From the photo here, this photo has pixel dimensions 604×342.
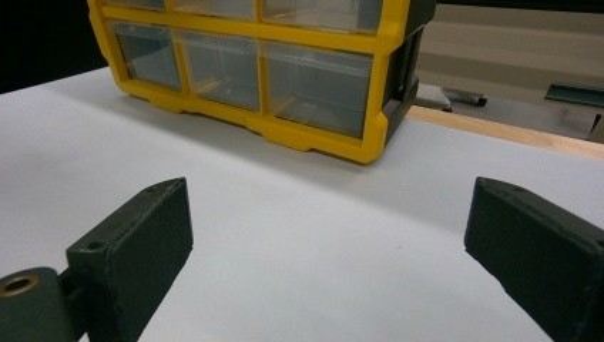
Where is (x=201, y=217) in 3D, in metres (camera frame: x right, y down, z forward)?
(-0.079, 0.037, 0.247)

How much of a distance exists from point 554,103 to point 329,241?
132.7cm

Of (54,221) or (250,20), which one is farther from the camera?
(250,20)

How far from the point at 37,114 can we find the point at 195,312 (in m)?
0.390

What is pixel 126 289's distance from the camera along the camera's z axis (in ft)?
0.209

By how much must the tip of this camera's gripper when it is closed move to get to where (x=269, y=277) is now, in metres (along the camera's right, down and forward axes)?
(-0.029, 0.061, 0.090)

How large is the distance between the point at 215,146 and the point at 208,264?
0.159m

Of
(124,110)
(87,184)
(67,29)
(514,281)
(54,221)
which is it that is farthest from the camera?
(67,29)

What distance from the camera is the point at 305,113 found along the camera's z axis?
0.319m

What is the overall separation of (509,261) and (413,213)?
0.572 ft

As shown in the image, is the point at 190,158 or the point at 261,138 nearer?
the point at 190,158

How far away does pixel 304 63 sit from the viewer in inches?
10.80

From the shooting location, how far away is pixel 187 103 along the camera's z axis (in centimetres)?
38.7

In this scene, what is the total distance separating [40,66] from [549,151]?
5.387 ft

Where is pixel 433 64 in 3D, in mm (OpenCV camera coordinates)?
(552, -442, 1275)

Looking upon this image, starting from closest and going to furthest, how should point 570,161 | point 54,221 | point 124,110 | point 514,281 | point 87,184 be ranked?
point 514,281 → point 54,221 → point 87,184 → point 570,161 → point 124,110

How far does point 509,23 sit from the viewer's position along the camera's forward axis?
1.079 meters

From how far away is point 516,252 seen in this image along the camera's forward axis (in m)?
0.078

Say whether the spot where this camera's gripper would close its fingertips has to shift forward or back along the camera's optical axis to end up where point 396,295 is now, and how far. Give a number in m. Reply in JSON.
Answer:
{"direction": "forward", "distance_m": 0.079}

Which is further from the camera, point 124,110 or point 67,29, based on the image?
point 67,29

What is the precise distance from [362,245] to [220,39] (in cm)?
24.3

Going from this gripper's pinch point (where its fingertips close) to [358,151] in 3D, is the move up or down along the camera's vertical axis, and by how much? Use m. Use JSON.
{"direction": "up", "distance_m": 0.027}

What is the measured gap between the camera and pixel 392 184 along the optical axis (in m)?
0.282

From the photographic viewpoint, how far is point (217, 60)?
34.5 cm

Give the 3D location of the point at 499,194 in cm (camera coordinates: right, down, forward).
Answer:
(5.4, 0.6, 8.3)

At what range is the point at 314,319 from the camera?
0.179 metres

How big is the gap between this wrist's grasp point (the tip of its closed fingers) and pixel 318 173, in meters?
0.184
